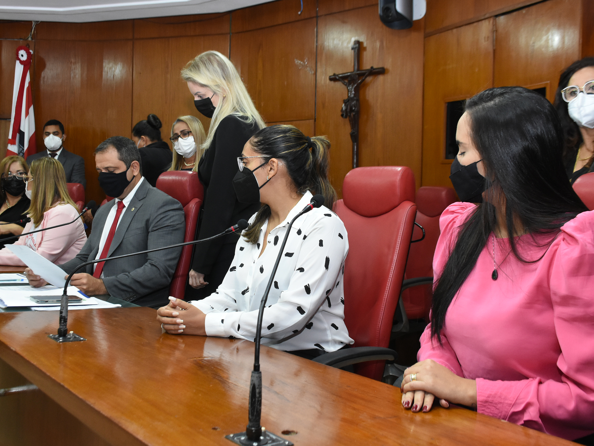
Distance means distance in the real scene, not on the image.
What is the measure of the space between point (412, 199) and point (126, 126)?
5.01 m

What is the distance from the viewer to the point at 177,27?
5904mm

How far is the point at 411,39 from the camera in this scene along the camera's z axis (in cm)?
446

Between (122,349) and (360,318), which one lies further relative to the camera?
(360,318)

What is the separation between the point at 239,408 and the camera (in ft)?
2.93

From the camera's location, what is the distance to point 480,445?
0.77m

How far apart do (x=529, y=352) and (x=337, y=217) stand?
0.68 m

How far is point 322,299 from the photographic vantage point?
1485 mm

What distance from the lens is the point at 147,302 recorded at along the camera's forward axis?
226 cm

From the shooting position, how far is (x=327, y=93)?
503 cm

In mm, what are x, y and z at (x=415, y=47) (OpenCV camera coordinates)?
(956, -1423, 4446)

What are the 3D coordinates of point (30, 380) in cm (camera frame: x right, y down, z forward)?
(-56, 33, 115)

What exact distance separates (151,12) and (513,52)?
3748 millimetres

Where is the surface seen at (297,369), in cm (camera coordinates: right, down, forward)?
(0, 30, 113)

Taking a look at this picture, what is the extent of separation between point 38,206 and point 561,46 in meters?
3.31

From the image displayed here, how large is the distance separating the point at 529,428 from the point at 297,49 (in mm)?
4821

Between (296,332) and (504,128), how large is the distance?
2.42 ft

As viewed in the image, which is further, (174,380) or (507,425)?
(174,380)

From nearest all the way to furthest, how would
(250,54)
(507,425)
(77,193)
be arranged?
(507,425)
(77,193)
(250,54)

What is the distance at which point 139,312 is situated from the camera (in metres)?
1.67

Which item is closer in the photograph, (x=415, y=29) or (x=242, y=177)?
(x=242, y=177)

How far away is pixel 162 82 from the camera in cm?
599

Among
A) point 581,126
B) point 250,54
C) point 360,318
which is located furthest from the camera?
point 250,54
